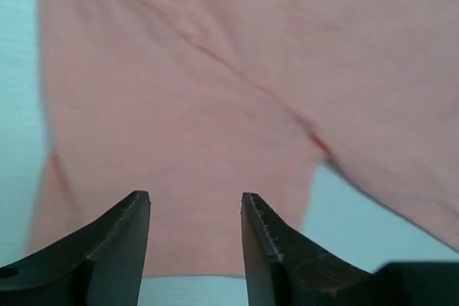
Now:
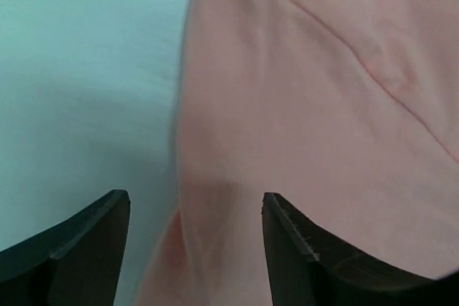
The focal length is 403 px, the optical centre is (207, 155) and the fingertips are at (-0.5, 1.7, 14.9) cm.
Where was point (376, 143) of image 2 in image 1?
[195, 81]
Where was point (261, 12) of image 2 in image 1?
out of view
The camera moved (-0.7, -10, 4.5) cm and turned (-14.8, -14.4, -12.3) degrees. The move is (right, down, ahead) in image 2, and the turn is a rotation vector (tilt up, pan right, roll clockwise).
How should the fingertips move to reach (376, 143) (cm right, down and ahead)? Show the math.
Match in image 1: (195, 81)
Lens distortion: small
Corrected for the turn = (195, 81) rotated by (14.8, 14.4, 12.3) degrees = (332, -28)
Parallax in y = -28 - 143 = -171 px
Pixels from centre = -28 - 155 = -183 px
Depth = (focal length · move down - pixels from centre · move ahead) / parallax = (403 · (-10) - (-183) · 4.5) / (-171) = (-4030 - (-823.5)) / (-171) = -3206.5 / (-171) = 18.8 cm
Right of the camera = (x - centre x) · depth / focal length = (376 - 207) · 18.8 / 403 = 7.9 cm
Down from the camera = (y - centre y) · depth / focal length = (143 - 155) · 18.8 / 403 = -0.6 cm
Offset = (right, down, depth) - fingertips = (7.9, -0.6, 18.8) - (-0.5, 1.7, 14.9) = (8.4, -2.3, 3.9) cm
Between the fingers? no
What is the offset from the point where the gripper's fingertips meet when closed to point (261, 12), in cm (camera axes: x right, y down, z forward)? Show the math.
Match in image 1: out of view, so can't triangulate
Estimated depth ≈ 16.6 cm
Right of the camera = (x - centre x) · depth / focal length = (261 - 207) · 16.6 / 403 = 2.2 cm
Down from the camera = (y - centre y) · depth / focal length = (12 - 155) · 16.6 / 403 = -5.9 cm
Offset = (right, down, depth) - fingertips = (2.2, -5.9, 16.6) - (-0.5, 1.7, 14.9) = (2.7, -7.6, 1.7) cm
Between the fingers? no
